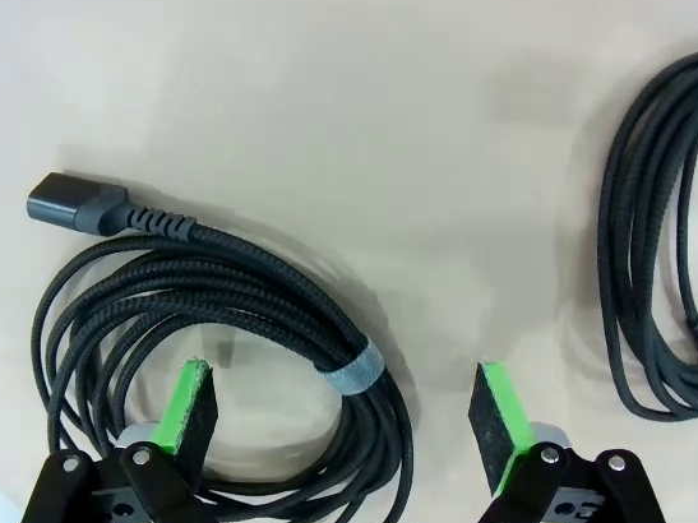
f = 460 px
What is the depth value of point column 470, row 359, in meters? 0.150 m or so.
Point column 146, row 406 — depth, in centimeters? That's 16.5 cm.
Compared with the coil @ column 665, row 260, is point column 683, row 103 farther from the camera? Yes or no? No.
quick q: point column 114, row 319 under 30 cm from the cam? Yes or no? Yes.
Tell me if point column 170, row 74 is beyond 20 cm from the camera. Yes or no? No.
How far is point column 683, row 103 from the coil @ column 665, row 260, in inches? The distance is about 2.2 in.
